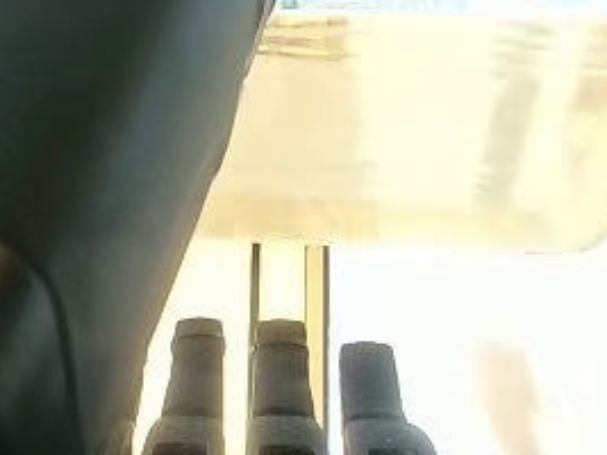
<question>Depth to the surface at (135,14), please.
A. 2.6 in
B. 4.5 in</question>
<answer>A</answer>
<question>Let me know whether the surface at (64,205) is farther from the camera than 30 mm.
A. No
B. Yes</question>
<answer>B</answer>
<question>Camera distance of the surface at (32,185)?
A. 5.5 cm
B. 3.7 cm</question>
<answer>A</answer>
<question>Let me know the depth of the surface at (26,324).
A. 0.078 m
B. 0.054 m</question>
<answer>B</answer>
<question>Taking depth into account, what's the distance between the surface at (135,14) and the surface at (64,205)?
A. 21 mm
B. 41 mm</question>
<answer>A</answer>
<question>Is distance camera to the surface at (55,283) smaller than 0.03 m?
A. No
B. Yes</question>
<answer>A</answer>
